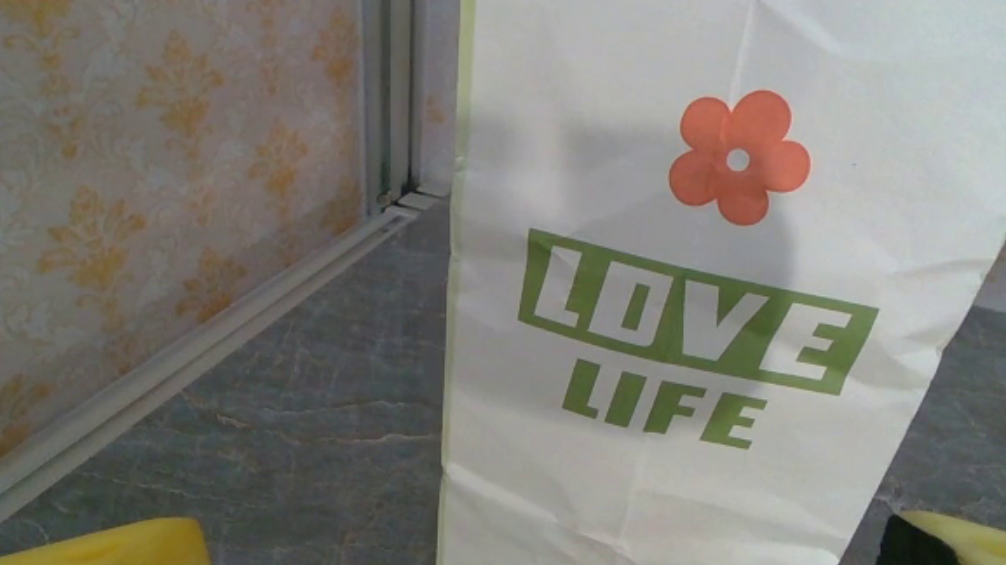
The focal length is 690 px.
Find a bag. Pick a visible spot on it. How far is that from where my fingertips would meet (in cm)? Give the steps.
Where the fingertips would meet: at (537, 551), depth ≈ 9.4 cm
Bag: at (771, 105), depth ≈ 12.6 cm
Forward = object depth - fingertip depth = 12.6 - 9.4 = 3.2 cm
Right of the fingertips ≈ 4.4 cm
Down from the fingertips ≈ -7.0 cm
Total distance = √(forward² + right² + down²) = √(3.2² + 4.4² + (-7.0)²) = 8.9 cm
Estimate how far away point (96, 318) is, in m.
0.35
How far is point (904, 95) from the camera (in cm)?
11.9
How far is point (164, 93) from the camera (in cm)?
35.3
